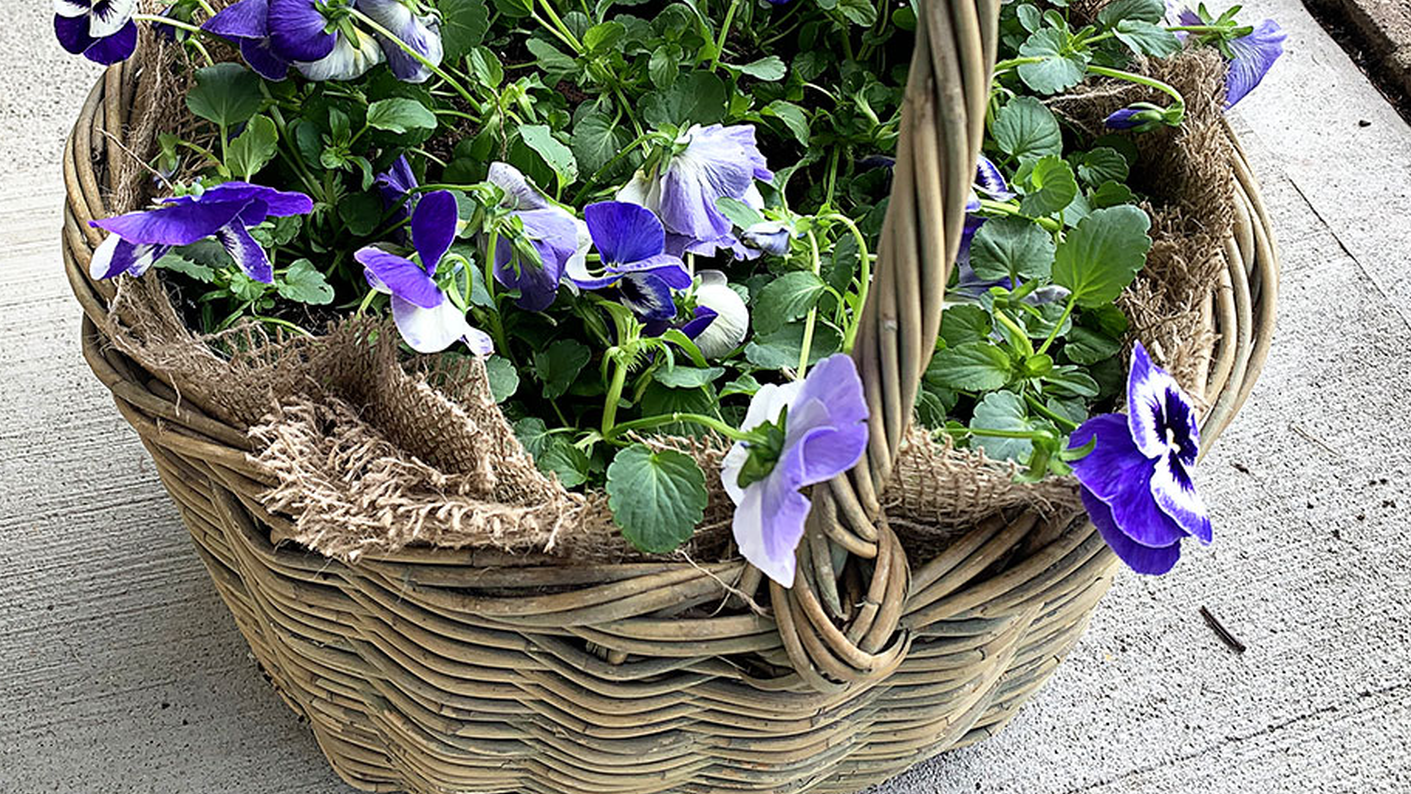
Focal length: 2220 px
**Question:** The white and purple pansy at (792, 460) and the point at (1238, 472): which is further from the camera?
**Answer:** I'd go with the point at (1238, 472).

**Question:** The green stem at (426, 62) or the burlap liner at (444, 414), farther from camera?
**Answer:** the green stem

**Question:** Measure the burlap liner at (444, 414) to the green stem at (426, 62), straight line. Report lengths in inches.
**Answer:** I get 6 inches.

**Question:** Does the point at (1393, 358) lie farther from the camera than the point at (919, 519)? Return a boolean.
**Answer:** True

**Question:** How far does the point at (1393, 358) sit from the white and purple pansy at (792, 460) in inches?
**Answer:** Approximately 20 inches.

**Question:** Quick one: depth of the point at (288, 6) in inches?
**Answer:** Roughly 29 inches from the viewpoint.

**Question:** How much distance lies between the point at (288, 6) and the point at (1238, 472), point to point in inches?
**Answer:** Looks like 19 inches.

